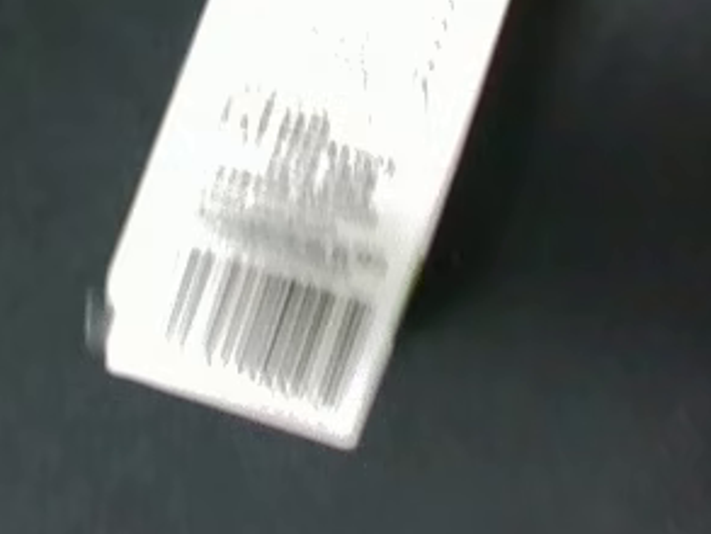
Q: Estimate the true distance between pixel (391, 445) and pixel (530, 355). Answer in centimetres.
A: 3.0
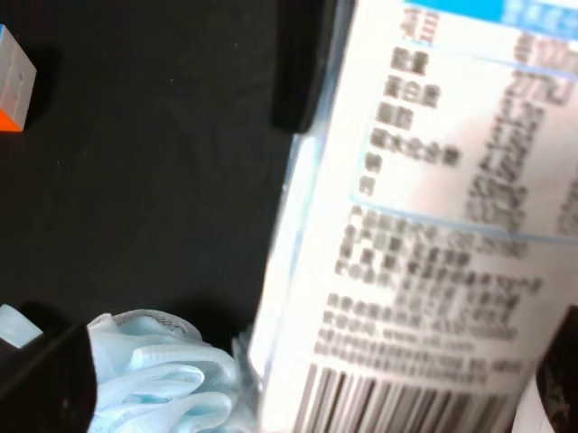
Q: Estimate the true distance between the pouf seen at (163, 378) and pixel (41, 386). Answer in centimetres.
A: 17.7
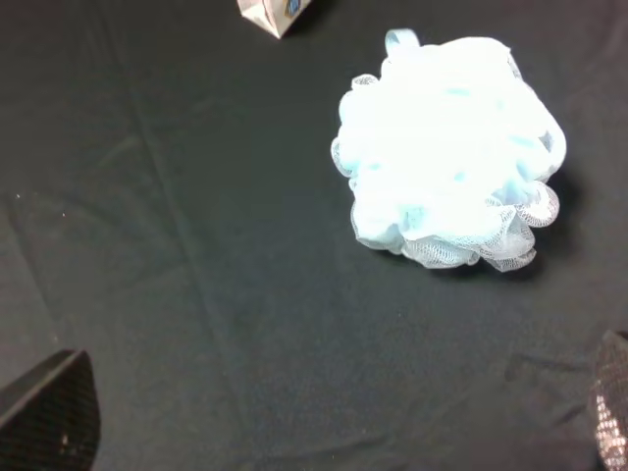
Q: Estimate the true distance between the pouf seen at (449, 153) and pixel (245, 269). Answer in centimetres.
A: 16.2
